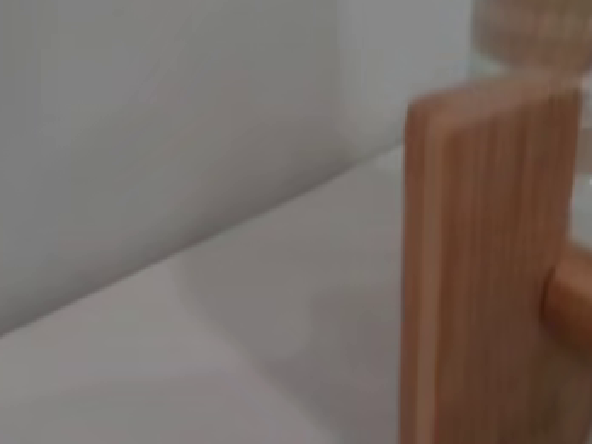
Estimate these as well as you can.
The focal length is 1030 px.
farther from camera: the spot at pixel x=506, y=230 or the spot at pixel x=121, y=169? The spot at pixel x=121, y=169
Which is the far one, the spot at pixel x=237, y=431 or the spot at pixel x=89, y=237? The spot at pixel x=89, y=237
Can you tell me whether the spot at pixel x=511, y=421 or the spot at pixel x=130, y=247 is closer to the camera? The spot at pixel x=511, y=421
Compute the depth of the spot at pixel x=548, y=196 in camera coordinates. 19.9 centimeters
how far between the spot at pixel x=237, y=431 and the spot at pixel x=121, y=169 11.3 centimeters
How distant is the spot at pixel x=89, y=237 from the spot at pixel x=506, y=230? 22.4 centimeters
